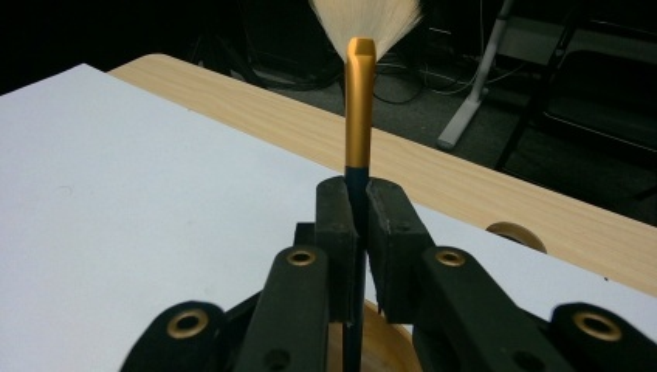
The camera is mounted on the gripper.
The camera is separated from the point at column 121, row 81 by 41.0 centimetres.
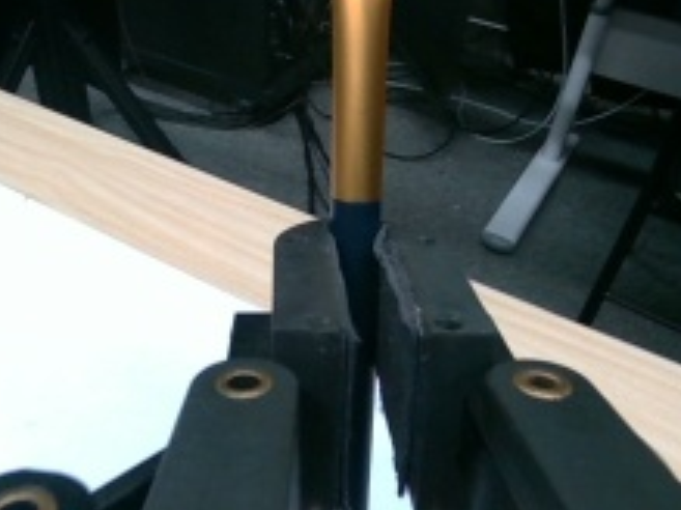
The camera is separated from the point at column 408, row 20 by 186.7 centimetres.
